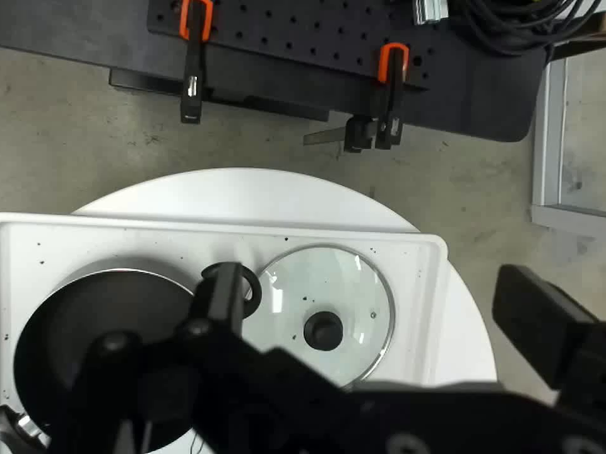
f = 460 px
Let me know the depth of the black clamp-fitted bench @ (x=279, y=57). Report lengths in centimeters.
48.4 centimeters.

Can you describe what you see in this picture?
I'm looking down at a white tray on a round white table, holding a dark pan and a glass lid, with a black perforated bench nearby and parts of my gripper in the foreground.

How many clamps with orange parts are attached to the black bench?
There are two clamps with orange parts.

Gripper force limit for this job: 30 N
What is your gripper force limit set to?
30 N

